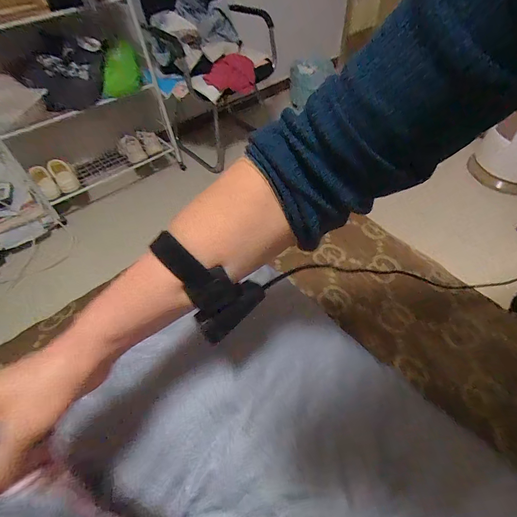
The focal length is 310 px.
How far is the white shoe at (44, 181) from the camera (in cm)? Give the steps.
Edges: (33, 166), (58, 198)
Physical span across the view ~ 18.7 cm
Apparent span = sqrt((58 - 33)**2 + (198 - 166)**2) = 41 px
Depth = focal length * physical span / apparent span = 310 * 18.7 / 41 = 141.4 cm
